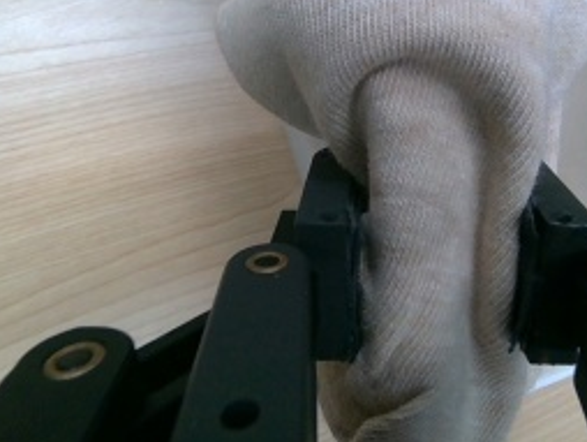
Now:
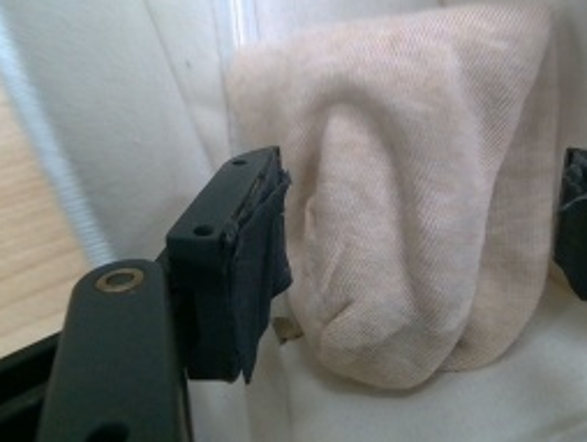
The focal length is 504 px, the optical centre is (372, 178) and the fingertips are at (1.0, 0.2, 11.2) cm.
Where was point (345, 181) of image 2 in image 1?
[420, 193]
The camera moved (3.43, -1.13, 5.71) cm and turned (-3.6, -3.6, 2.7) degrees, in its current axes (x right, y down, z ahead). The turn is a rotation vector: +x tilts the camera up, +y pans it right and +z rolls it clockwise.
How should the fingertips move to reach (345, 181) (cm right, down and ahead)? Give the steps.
Same point in image 1: (420, 193)
Lens distortion: small
Without the rotation = (420, 193) rotated by (3.6, 3.6, -2.7) degrees = (452, 158)
Parallax in x = 452 - 345 = 107 px
Pixels from centre = 452 - 372 = 80 px
Depth = (focal length · move right - pixels from centre · move ahead) / parallax = (504 · 3.43 - 80 · 5.71) / 107 = (1728.72 - 456.8) / 107 = 1271.92 / 107 = 11.9 cm
Right of the camera = (x - centre x) · depth / focal length = (345 - 372) · 11.9 / 504 = -0.6 cm
Down from the camera = (y - centre y) · depth / focal length = (181 - 178) · 11.9 / 504 = 0.1 cm
From the fingertips = (right, down, depth) - fingertips = (-0.6, 0.1, 11.9) - (1.0, 0.2, 11.2) = (-1.6, -0.1, 0.7) cm
Between the fingers? maybe
